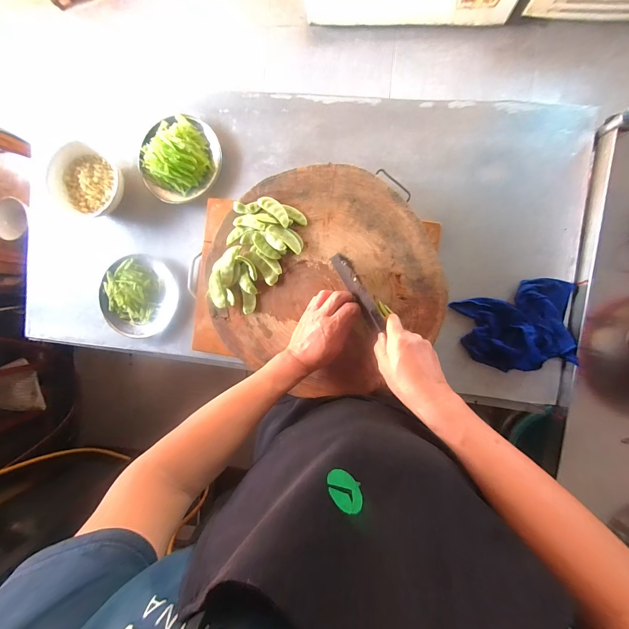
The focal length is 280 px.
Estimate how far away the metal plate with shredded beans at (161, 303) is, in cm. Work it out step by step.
Edge pixels: (140, 253), (140, 339)
Real size ≈ 19.9 cm
Apparent size = 339 - 253 = 86 px
Depth = focal length * real size / apparent size = 280 * 19.9 / 86 = 64.8 cm
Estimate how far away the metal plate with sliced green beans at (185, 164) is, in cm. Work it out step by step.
Edge pixels: (179, 113), (179, 204)
Real size ≈ 19.4 cm
Apparent size = 204 - 113 = 91 px
Depth = focal length * real size / apparent size = 280 * 19.4 / 91 = 59.7 cm
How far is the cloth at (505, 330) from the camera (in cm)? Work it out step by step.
Edge pixels: (448, 306), (567, 306)
Real size ≈ 23.8 cm
Apparent size = 567 - 448 = 119 px
Depth = focal length * real size / apparent size = 280 * 23.8 / 119 = 56.0 cm
